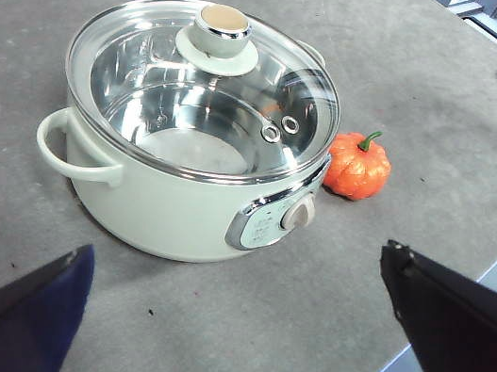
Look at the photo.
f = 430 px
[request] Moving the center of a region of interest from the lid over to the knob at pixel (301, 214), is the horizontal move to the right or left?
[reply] Right.
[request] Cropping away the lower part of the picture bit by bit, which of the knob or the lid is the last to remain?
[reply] The lid.
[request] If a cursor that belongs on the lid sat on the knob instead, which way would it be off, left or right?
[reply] Right.
